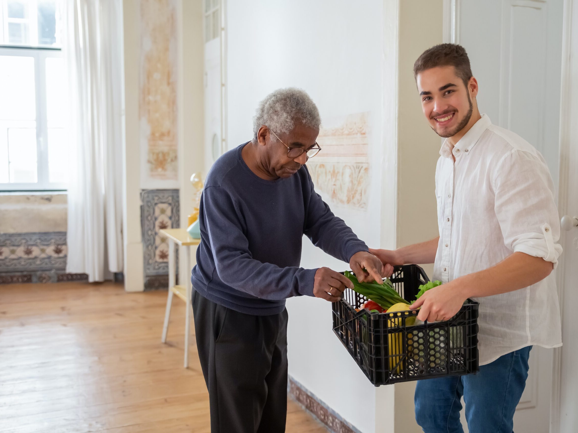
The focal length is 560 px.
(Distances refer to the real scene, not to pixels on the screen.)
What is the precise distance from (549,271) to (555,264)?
0.04 meters

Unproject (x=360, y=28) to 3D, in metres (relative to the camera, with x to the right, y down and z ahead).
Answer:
(0.33, -0.87, 2.58)

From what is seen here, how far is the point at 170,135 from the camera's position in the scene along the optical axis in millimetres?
5882

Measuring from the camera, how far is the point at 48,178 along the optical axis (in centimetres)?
657

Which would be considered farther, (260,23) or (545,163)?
(260,23)

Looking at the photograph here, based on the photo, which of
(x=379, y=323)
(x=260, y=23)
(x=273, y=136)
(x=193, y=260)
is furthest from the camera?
(x=193, y=260)

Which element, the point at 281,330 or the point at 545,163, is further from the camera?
the point at 281,330

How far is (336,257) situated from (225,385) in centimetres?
60

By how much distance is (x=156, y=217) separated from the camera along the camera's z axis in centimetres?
597

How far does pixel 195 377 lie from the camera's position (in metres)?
3.73

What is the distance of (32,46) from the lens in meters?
6.33

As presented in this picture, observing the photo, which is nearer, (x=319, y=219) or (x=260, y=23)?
(x=319, y=219)

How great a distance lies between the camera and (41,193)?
6.36 meters

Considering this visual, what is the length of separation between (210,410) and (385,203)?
109cm

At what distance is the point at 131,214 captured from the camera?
587cm

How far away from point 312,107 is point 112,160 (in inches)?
194

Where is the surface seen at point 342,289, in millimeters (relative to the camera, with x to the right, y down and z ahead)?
(159, 214, 1641)

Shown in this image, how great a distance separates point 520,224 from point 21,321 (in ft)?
15.2

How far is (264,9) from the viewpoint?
142 inches

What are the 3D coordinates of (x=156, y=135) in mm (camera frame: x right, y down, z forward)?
(-1377, -846, 5830)

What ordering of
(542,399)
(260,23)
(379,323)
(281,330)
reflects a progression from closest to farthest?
(379,323) → (281,330) → (542,399) → (260,23)

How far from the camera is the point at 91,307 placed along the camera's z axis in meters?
5.37

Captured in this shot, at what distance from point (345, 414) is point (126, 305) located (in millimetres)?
3236
